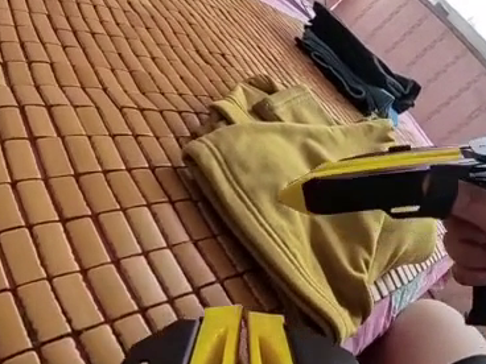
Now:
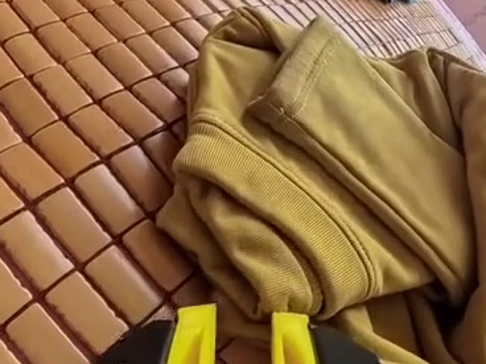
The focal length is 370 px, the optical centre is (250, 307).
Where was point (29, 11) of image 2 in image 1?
[151, 49]
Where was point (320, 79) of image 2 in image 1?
[293, 107]
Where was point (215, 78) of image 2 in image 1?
[240, 95]
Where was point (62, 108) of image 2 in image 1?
[161, 90]
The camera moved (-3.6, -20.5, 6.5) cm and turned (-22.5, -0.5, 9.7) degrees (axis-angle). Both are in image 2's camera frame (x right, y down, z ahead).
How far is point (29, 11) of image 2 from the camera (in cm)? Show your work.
Match in image 1: (151, 49)
Lens distortion: too large to triangulate
Depth by eye ≈ 15.3 cm
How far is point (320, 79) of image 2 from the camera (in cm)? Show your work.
Match in image 1: (293, 107)
Lens distortion: too large to triangulate
Depth by eye ≈ 17.7 cm
